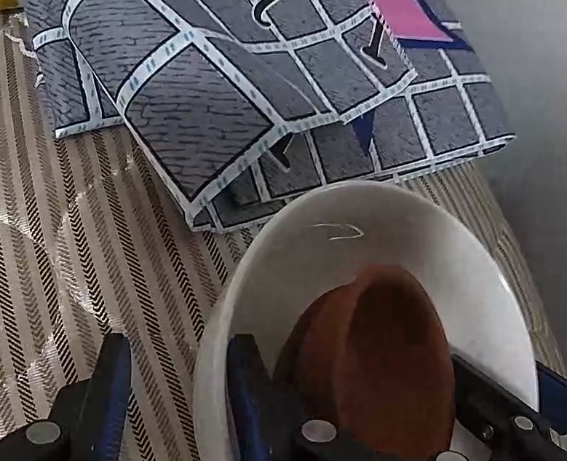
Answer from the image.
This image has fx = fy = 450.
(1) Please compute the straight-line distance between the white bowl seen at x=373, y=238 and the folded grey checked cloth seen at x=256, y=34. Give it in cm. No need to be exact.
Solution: 10
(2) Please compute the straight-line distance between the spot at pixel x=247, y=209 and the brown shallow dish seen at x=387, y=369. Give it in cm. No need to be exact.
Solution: 8
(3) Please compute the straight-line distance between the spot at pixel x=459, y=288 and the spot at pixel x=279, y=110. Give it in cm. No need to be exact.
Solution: 9
